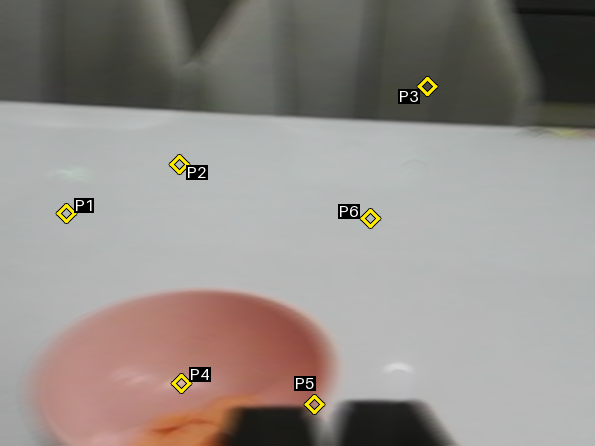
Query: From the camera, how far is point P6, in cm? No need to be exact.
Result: 60
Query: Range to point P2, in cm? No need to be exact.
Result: 72
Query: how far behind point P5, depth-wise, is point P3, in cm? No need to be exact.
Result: 73
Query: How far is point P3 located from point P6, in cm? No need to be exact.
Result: 49
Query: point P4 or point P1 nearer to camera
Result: point P4
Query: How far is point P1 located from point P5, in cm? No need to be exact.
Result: 37
